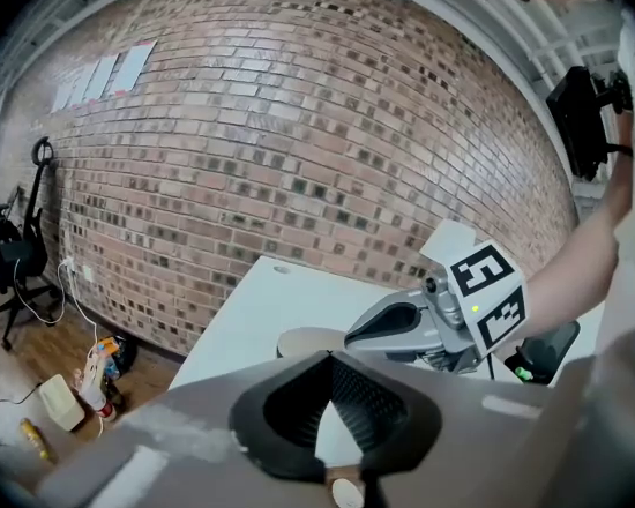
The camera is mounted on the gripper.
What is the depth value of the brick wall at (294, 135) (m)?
About 0.553 metres from the camera.
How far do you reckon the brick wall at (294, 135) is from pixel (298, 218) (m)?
Straight line: 0.302 metres.
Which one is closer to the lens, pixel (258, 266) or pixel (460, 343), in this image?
Pixel (460, 343), I think.
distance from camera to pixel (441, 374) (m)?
0.061 metres, roughly.
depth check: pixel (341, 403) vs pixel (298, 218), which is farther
Pixel (298, 218) is further away.
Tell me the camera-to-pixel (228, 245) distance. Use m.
Approximately 0.634 metres.
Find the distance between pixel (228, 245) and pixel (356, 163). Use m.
Straight line: 0.573 metres.
